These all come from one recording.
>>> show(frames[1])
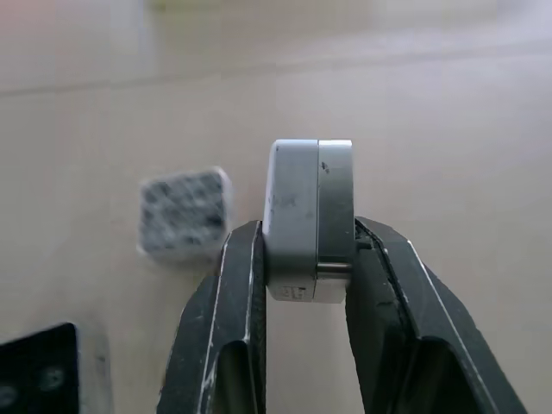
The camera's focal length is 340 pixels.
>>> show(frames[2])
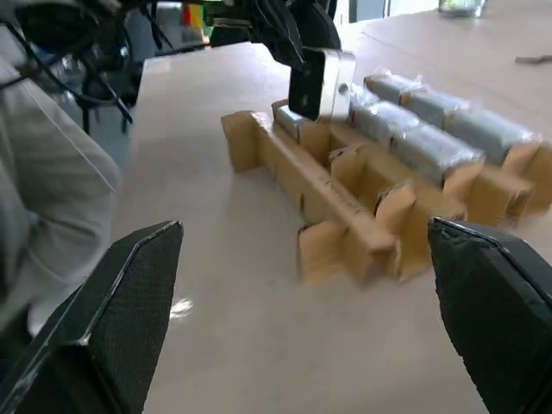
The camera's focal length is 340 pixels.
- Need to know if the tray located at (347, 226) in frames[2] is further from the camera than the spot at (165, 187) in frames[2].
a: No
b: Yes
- a
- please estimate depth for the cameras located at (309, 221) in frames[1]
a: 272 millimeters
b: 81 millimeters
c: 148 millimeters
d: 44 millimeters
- b
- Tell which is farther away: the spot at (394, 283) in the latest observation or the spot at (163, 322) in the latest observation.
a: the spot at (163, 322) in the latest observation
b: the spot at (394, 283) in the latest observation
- b
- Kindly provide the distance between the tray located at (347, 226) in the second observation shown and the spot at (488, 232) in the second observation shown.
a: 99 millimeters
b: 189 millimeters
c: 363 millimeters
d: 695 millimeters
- a
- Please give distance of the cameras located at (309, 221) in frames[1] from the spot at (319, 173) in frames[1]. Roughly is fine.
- 14 millimeters
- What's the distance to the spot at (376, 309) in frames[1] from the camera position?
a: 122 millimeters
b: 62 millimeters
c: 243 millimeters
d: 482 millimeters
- b
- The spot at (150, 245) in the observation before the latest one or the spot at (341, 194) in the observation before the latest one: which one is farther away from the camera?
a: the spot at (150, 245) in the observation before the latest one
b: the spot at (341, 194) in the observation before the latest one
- a
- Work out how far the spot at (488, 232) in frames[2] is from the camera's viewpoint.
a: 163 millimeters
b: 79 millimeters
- b
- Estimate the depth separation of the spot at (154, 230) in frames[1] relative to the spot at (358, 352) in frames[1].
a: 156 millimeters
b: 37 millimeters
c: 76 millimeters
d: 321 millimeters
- c
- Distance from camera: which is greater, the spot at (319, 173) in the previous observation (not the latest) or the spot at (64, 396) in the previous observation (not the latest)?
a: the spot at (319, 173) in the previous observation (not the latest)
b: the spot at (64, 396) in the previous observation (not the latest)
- b
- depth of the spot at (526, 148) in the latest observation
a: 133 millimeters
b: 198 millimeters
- b
